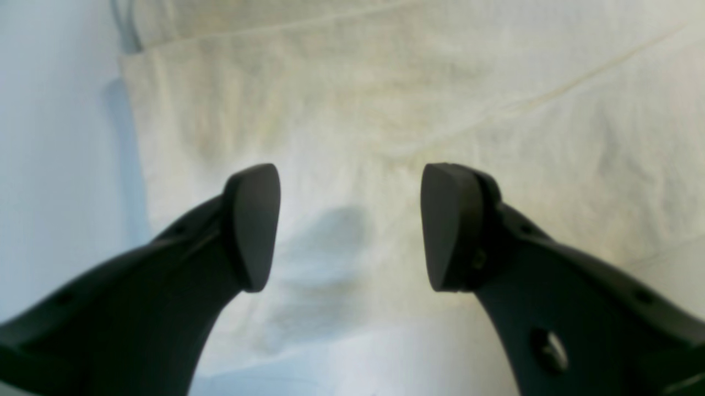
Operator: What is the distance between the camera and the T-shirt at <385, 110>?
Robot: ~15.7 centimeters
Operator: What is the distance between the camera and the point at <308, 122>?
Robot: ~15.6 centimeters
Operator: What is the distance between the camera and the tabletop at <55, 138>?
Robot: ~15.2 centimeters
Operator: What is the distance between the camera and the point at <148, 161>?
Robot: ~15.2 centimeters
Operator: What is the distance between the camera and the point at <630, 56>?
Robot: ~16.2 centimeters
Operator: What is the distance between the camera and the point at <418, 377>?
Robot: ~15.3 centimeters
